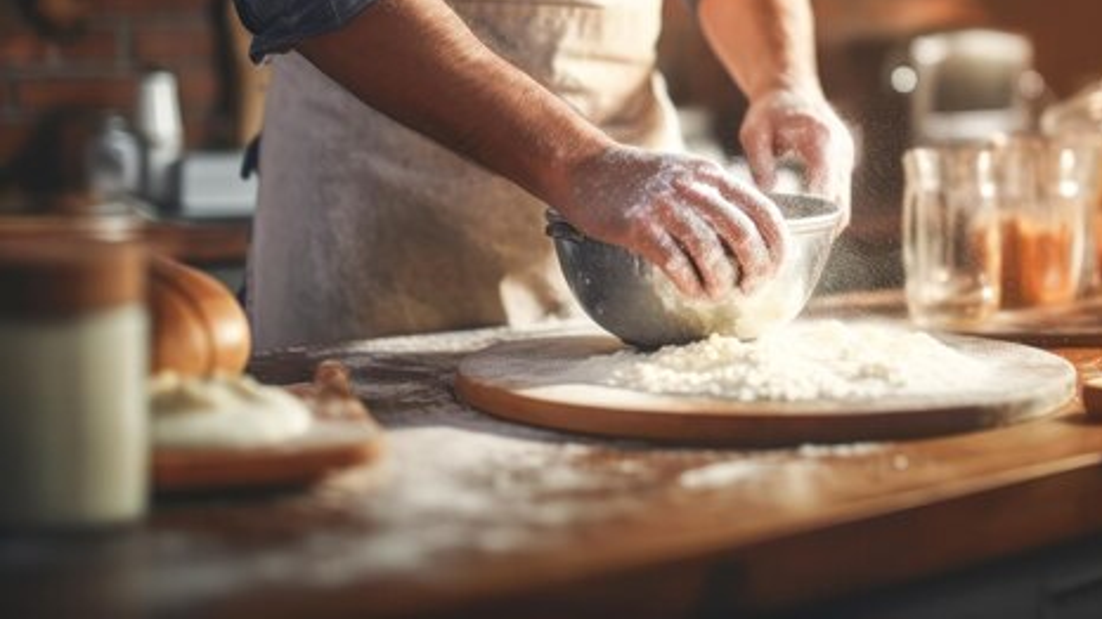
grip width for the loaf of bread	9 cm
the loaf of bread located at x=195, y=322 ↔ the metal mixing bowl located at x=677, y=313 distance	37 cm
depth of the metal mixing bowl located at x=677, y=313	185 cm
